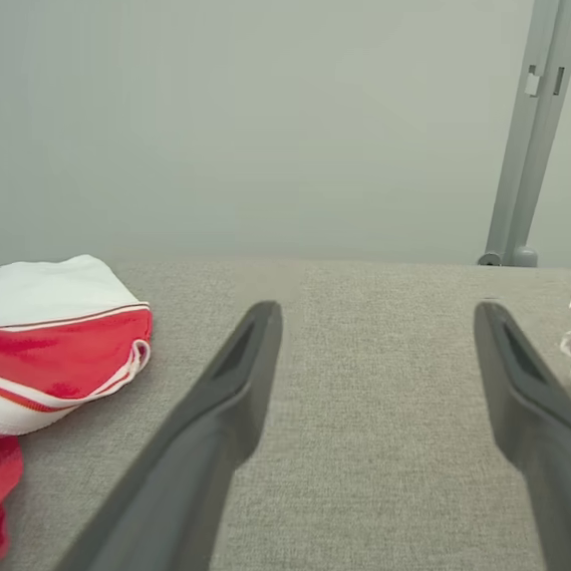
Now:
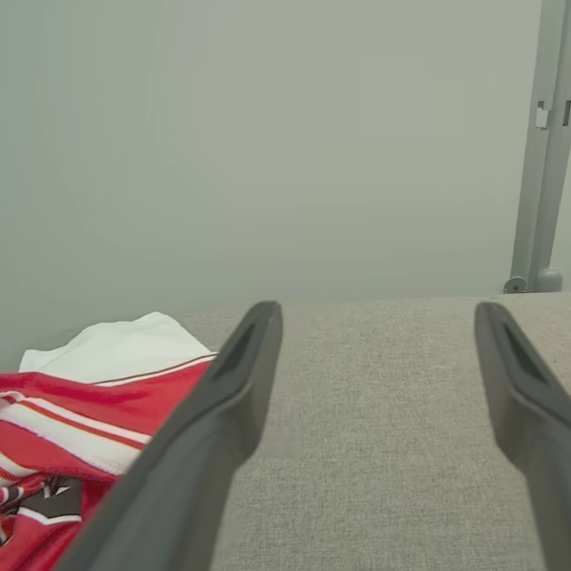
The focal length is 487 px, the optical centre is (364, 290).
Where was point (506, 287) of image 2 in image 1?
[480, 261]
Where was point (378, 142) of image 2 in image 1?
[355, 93]
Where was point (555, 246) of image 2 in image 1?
[534, 221]
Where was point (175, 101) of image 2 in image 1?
[134, 27]
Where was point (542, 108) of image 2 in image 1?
[533, 73]
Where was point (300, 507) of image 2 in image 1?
hidden
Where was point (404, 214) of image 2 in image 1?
[378, 176]
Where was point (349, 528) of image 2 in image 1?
[265, 511]
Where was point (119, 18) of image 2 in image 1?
out of view
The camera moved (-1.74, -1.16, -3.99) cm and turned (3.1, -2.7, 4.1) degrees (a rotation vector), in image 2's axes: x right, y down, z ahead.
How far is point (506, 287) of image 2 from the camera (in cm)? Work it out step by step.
In image 1: (480, 261)
Lens distortion: small
Corrected for the turn = (480, 261) rotated by (-3.1, 2.7, -4.1) degrees = (503, 278)
Shift in y = 278 - 287 = -9 px, too small to triangulate
Estimated depth: about 77.3 cm
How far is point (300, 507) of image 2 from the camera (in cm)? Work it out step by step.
In image 1: hidden, so can't triangulate
Estimated depth: about 25.0 cm
